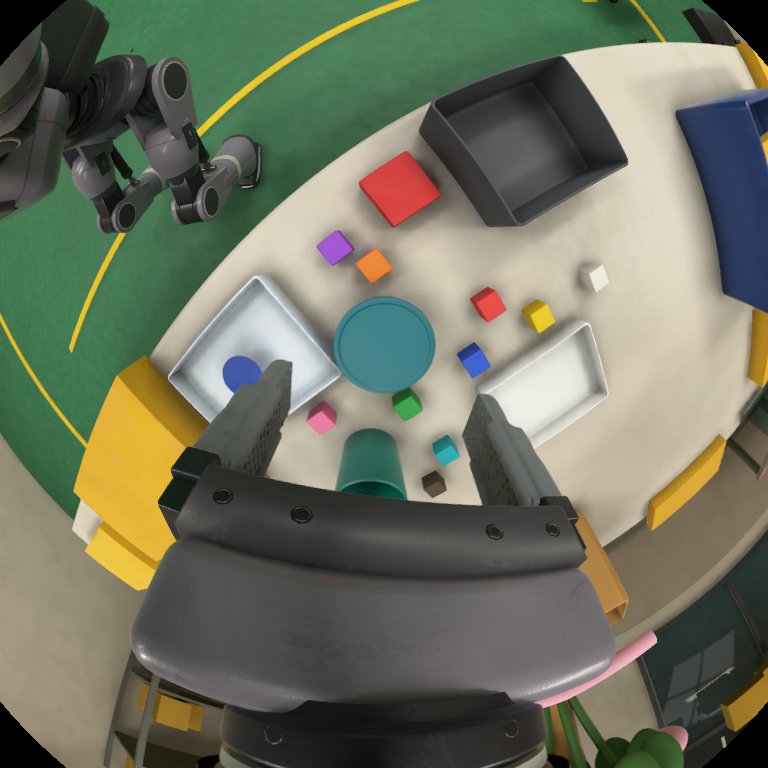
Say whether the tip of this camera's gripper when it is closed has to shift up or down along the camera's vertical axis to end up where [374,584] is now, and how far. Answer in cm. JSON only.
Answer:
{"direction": "down", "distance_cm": 2.7}

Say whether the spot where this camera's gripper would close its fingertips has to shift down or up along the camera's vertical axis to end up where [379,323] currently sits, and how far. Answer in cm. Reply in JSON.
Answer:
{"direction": "up", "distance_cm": 6.8}

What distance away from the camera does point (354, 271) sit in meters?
0.316

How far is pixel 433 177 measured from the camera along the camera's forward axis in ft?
0.880

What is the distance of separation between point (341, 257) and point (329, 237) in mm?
24

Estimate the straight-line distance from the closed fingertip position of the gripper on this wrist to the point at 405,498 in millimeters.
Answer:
220

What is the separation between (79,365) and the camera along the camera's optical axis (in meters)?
1.156

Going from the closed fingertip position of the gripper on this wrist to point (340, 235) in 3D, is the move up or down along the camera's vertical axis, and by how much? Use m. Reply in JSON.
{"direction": "up", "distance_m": 0.157}

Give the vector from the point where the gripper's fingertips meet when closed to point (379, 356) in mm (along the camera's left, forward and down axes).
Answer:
(4, 154, -37)

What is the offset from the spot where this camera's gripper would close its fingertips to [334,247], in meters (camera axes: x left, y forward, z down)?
(0.049, 0.124, -0.146)

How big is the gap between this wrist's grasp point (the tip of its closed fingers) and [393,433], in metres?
0.272

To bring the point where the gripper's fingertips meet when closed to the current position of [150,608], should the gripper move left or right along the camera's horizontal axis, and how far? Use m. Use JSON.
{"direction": "left", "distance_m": 0.037}

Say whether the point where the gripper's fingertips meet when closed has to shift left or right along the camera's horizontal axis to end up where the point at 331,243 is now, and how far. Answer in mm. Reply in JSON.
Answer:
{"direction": "left", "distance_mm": 52}

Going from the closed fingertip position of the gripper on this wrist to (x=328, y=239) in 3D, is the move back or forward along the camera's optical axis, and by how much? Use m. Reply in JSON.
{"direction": "forward", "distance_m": 0.120}

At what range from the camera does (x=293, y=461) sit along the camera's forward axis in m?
0.438

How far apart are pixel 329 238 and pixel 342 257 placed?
0.024m

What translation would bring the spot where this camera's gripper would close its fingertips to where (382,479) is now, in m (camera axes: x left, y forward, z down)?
(0.001, 0.166, 0.096)

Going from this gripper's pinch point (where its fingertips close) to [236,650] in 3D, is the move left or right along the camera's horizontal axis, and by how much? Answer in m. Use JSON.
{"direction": "left", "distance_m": 0.021}

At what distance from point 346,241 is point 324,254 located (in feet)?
0.085

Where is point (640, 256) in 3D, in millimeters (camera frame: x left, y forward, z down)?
(-377, 299, -187)
